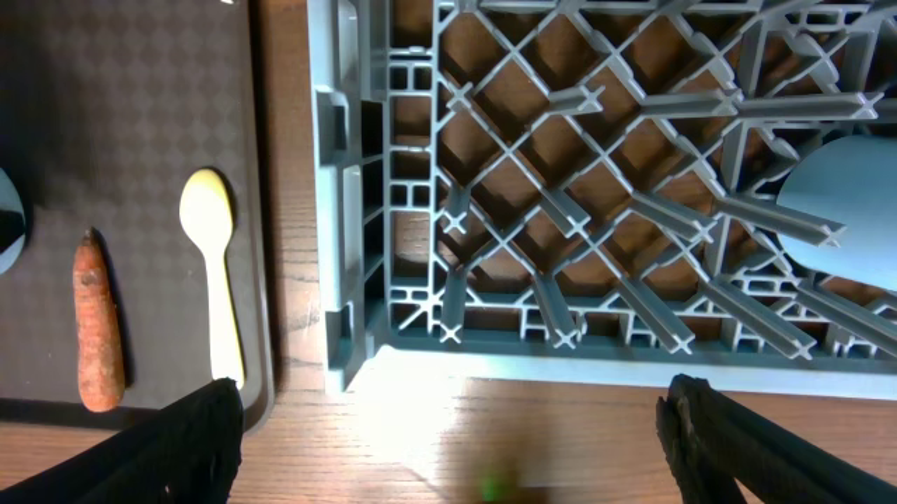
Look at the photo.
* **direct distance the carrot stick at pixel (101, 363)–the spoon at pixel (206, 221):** 0.127m.
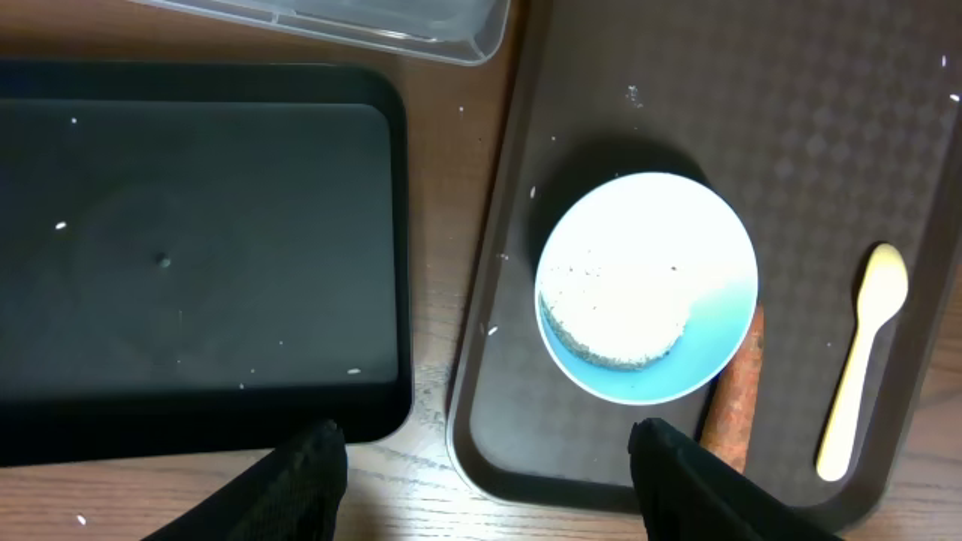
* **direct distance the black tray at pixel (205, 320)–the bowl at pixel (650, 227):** 0.256m.
